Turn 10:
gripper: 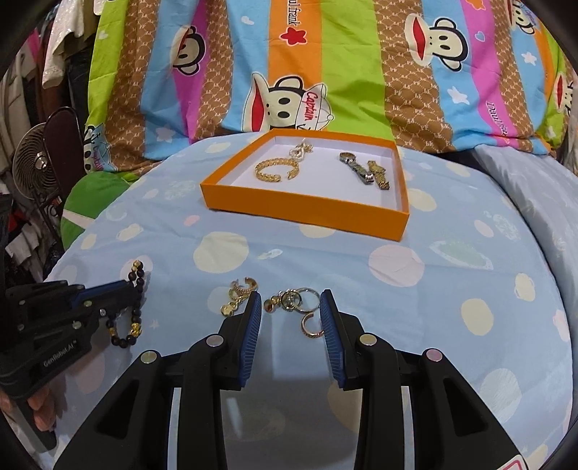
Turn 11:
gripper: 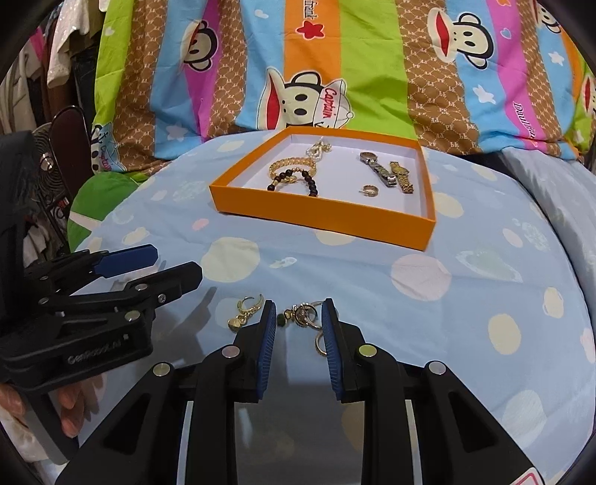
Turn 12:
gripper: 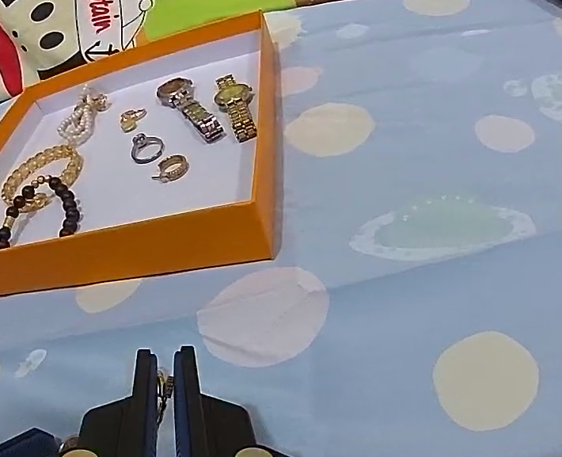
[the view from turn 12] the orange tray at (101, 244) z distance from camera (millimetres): 193
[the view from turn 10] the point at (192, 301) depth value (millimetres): 158
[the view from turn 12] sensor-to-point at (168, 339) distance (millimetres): 183
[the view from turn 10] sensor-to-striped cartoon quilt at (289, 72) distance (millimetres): 421
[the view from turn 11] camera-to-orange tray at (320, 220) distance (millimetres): 190
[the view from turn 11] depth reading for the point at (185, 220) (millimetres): 233
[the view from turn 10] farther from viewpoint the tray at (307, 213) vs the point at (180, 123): point at (180, 123)
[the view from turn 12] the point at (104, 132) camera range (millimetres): 320
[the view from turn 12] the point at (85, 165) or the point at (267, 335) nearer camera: point at (267, 335)
